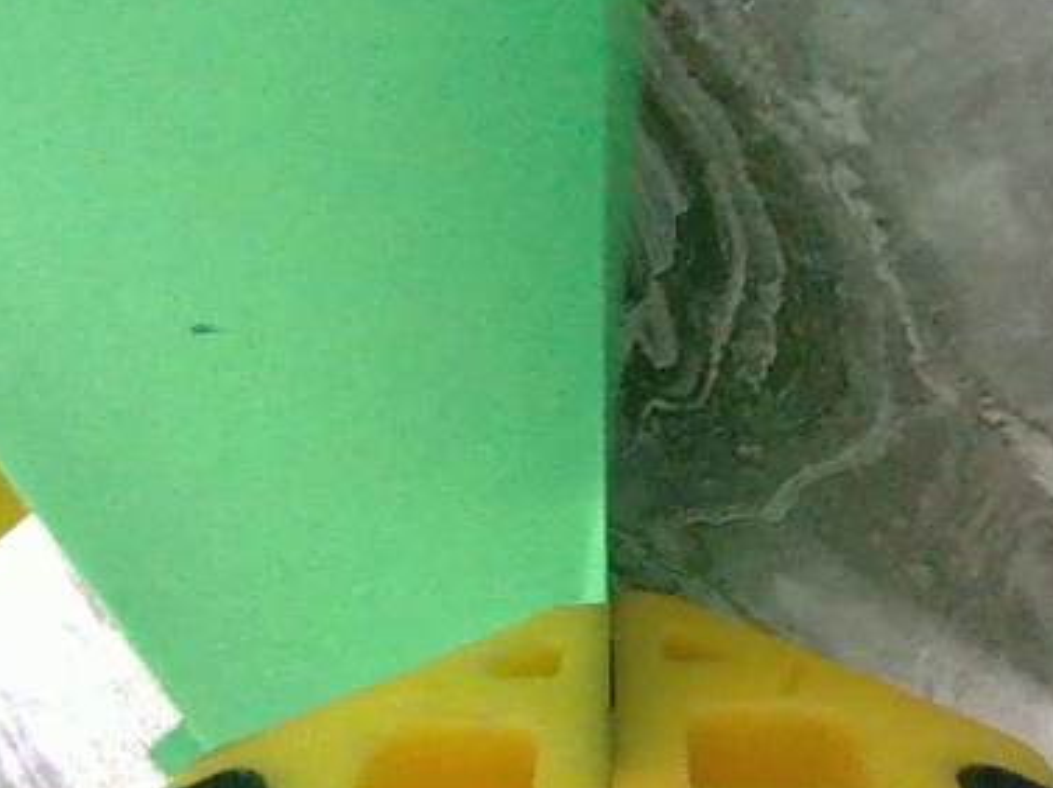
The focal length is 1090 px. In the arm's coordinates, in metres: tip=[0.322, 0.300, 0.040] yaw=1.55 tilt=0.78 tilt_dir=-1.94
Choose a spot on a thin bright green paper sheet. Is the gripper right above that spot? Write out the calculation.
Thin bright green paper sheet: pixel (191, 57)
Spot straight below the gripper: (767, 554)
Gap right in the image ≈ -0.037 m
Gap up in the image ≈ 0.051 m
Image right, in the arm's axes = (cos(yaw), sin(yaw)) = (cos(1.55), sin(1.55)) = (0.021, 1.000)
Image up, in the arm's axes = (-sin(yaw), cos(yaw)) = (-1.000, 0.021)
Move = gap right * image right + gap up * image up = -0.037 * (0.021, 1.000) + 0.051 * (-1.000, 0.021) = (-0.052, -0.036) m
Target = tip + move = (0.322, 0.300) + (-0.052, -0.036) = (0.270, 0.264) m
Distance to move = sqrt((-0.052)^2 + (-0.036)^2) = 0.063 m
Lined up (within 0.02 m)? 0.063 >= 0.02, so no
